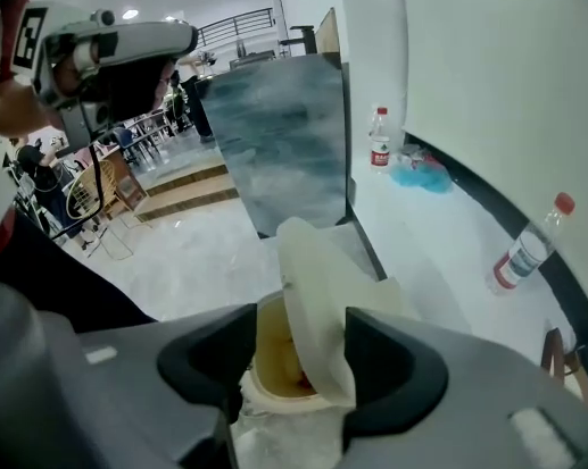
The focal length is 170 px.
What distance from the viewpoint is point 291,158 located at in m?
0.657

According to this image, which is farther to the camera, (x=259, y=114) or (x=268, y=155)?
(x=268, y=155)

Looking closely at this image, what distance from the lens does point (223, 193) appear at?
4.249ft

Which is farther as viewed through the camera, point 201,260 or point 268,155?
point 201,260

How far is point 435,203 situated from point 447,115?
0.890 feet

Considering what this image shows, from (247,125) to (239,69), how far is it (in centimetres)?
19.6

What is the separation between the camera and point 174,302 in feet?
2.492

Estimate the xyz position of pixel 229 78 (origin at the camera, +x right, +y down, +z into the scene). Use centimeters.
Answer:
(-22.2, -50.9, 42.1)

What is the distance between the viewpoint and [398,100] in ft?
1.550

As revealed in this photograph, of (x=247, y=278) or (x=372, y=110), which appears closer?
(x=372, y=110)

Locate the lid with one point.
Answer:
(315, 277)

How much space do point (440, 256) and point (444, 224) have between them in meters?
0.113

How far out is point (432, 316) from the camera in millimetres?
310

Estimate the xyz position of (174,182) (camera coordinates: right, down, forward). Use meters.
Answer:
(-1.164, -0.490, 1.435)

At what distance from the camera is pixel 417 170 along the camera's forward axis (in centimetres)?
49.0

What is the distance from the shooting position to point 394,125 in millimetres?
545

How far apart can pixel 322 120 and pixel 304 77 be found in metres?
0.168

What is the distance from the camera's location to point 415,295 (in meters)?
0.384
